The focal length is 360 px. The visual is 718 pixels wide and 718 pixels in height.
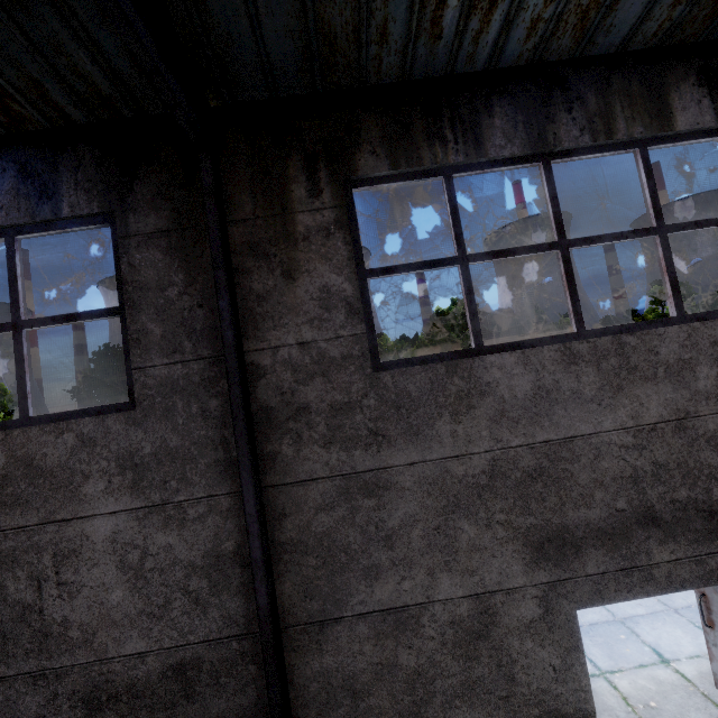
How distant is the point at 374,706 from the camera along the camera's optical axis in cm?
341

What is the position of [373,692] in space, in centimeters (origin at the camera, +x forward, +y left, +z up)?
(342, -13, -318)

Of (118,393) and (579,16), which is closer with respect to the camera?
(579,16)

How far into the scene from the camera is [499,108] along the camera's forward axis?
3.92 metres

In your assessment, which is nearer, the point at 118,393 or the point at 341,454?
the point at 341,454

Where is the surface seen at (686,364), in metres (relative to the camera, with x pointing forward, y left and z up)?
(3.72, -3.39, -0.05)

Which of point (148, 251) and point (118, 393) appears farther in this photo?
point (118, 393)

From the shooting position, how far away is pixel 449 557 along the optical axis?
353cm

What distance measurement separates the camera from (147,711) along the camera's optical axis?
3.38 m

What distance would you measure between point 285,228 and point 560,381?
327cm

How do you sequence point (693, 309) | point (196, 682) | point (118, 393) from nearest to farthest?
point (196, 682)
point (118, 393)
point (693, 309)

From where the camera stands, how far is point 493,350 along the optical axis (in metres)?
3.77

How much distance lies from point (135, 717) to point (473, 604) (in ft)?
11.1

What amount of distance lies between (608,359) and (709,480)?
1.56 meters

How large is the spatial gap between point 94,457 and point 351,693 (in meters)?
3.38

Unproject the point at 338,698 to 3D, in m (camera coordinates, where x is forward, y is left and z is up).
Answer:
(3.41, 0.20, -3.23)

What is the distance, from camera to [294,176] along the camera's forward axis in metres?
3.82

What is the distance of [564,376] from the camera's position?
145 inches

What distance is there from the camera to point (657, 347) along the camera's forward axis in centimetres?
373

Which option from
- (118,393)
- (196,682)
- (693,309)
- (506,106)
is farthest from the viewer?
(693,309)

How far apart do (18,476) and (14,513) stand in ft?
1.16

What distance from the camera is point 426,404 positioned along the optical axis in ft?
12.0

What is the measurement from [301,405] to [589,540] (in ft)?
10.4
